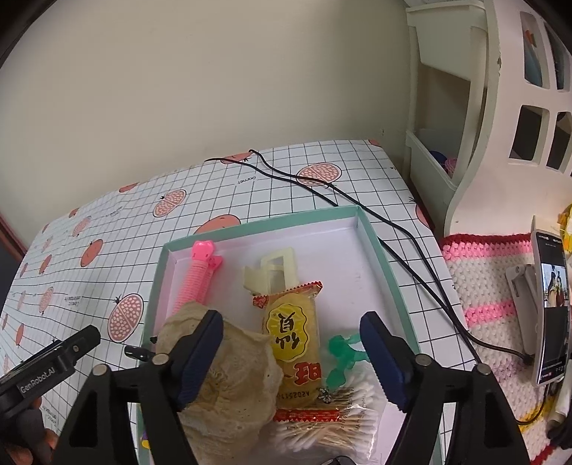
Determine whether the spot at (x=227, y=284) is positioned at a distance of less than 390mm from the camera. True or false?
true
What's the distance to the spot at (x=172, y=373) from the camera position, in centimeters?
approx. 6.1cm
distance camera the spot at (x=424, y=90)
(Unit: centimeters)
approx. 33.7cm
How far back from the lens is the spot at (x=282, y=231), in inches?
approx. 9.9in
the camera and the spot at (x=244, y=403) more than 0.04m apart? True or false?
true
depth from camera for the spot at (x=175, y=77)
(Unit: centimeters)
approx. 34.6cm
